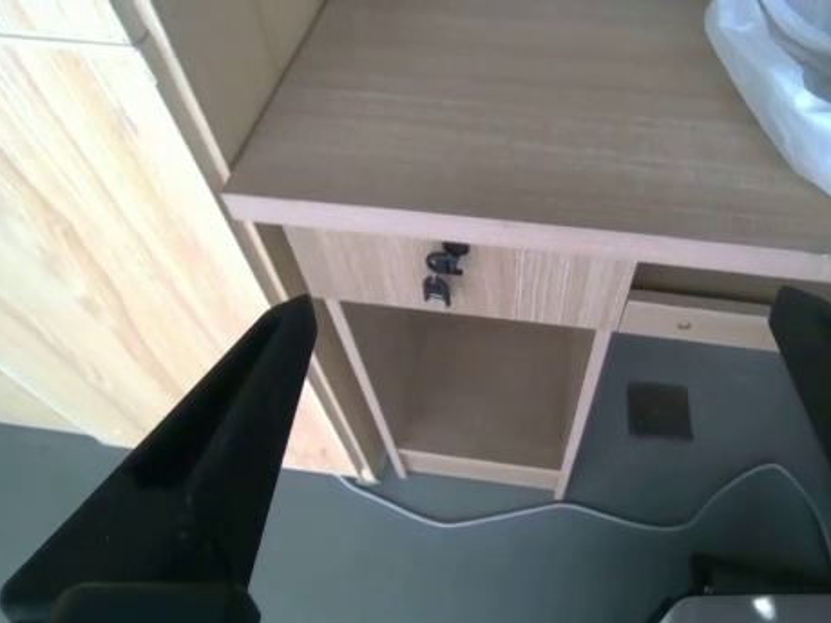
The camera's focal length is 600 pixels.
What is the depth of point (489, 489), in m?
1.026
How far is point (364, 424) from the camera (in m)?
0.853
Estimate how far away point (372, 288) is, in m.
0.534
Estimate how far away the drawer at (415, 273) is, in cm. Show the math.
Physical size ≈ 27.9 cm
Edge pixels: (299, 261), (625, 295)
Apparent size = √((625 − 299)² + (295 − 261)²) = 328 px
Distance from the camera = focal length × physical size / apparent size = 600 × 27.9 / 328 = 51.0 cm
